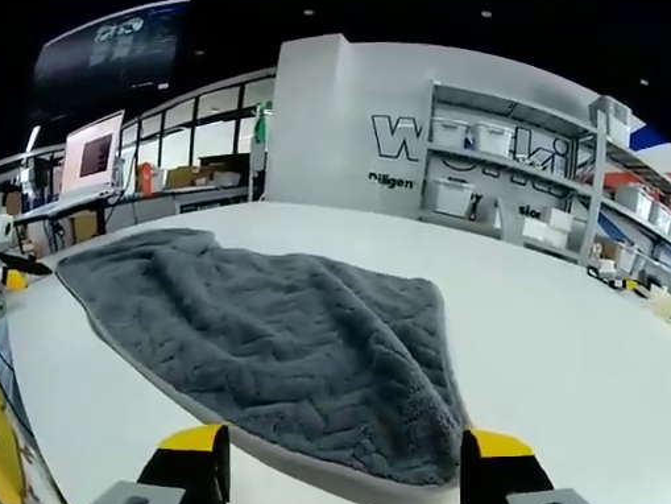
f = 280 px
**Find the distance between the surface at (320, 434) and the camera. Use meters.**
0.13

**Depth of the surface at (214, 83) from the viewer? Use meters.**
3.48

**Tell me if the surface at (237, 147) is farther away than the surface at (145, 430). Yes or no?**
Yes.

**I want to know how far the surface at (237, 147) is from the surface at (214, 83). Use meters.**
1.26

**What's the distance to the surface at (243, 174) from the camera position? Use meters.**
2.80

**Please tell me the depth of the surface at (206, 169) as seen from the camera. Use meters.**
2.87

